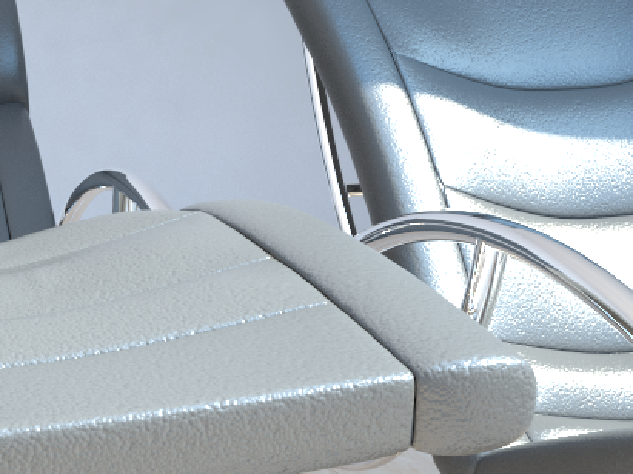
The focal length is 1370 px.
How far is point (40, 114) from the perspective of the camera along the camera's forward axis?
4.18 meters

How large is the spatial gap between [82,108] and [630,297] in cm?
329

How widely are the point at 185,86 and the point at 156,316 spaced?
11.8 feet

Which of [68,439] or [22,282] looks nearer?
[68,439]

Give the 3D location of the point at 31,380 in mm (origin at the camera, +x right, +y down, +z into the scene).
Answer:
(-147, 74, 695)

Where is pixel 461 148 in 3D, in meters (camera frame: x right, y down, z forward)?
(0.18, -0.11, 1.74)

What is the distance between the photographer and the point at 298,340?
29.0 inches

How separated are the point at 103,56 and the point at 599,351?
111 inches

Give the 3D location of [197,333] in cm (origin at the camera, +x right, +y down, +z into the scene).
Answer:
(-7, 6, 78)

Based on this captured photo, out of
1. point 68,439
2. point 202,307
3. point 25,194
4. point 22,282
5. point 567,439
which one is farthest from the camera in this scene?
point 25,194

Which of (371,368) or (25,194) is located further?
(25,194)

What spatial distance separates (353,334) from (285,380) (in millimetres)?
80

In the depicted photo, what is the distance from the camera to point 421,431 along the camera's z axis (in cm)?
69

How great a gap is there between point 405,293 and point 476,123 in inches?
39.6

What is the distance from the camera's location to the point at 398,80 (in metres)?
1.76

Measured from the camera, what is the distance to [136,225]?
42.6 inches

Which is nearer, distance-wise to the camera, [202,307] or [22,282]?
[202,307]

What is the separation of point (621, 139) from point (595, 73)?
0.38 ft

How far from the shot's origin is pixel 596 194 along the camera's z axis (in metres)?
1.82

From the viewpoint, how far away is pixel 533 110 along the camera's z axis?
185 centimetres

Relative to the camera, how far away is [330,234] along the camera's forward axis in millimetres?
952

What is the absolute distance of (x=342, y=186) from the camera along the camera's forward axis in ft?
6.01

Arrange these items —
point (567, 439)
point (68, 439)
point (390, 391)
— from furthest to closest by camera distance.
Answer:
point (567, 439)
point (390, 391)
point (68, 439)
